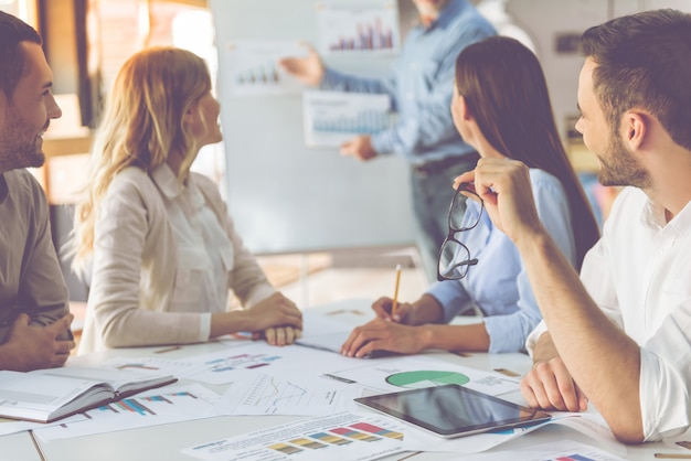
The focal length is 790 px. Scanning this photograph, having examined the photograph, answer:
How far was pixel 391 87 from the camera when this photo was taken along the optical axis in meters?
3.60

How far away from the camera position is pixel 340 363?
152 centimetres

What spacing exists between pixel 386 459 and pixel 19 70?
1.17 m

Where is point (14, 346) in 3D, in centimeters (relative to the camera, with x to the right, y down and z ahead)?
(-64, 23, 154)

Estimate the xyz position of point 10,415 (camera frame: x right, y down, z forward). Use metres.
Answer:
(-0.51, 0.28, 1.21)

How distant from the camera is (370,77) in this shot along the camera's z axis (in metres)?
3.61

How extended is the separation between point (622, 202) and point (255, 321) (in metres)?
0.83

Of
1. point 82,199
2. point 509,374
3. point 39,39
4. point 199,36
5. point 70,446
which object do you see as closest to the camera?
point 70,446

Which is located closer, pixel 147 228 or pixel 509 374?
pixel 509 374

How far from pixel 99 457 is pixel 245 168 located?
2607 mm

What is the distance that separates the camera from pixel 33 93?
169cm

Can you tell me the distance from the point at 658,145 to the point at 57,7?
395 cm

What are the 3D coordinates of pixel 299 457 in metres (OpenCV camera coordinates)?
(-0.06, 0.29, 1.00)

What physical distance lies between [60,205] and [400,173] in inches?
75.2

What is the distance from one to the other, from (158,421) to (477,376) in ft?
1.83

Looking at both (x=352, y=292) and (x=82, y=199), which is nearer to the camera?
(x=82, y=199)

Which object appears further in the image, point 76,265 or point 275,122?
point 275,122

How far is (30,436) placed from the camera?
1.14 meters

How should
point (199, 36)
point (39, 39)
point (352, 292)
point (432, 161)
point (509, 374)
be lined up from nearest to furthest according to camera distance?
point (509, 374) → point (39, 39) → point (432, 161) → point (199, 36) → point (352, 292)

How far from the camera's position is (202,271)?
2.11m

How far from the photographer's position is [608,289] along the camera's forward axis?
1.48 meters

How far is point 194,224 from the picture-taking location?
7.02 feet

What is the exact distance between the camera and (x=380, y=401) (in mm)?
1217
